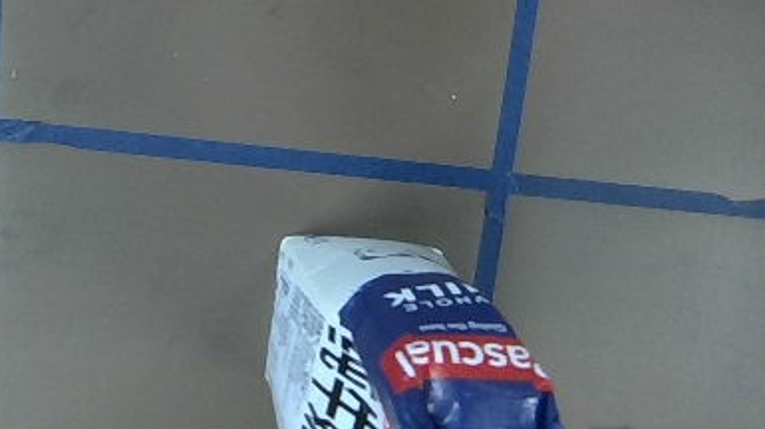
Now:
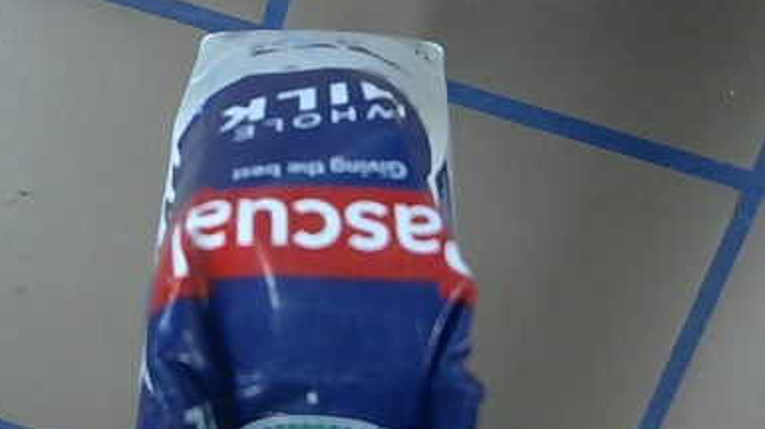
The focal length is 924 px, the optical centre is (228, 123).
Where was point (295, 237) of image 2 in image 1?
moved
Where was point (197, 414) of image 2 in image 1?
moved
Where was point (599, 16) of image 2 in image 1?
[307, 46]
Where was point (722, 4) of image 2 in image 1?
[422, 13]
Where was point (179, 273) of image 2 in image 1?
moved
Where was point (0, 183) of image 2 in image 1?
out of view
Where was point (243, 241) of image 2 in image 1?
moved
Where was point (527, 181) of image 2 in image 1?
[277, 224]
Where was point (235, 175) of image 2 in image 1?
moved
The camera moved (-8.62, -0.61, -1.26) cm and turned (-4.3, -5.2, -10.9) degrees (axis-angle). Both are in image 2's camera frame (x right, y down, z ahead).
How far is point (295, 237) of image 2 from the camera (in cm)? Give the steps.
Match in image 1: it moved, so can't triangulate
Depth by eye ≈ 13.4 cm
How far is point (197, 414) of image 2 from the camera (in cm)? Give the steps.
Match in image 1: it moved, so can't triangulate
Depth by eye ≈ 12.6 cm
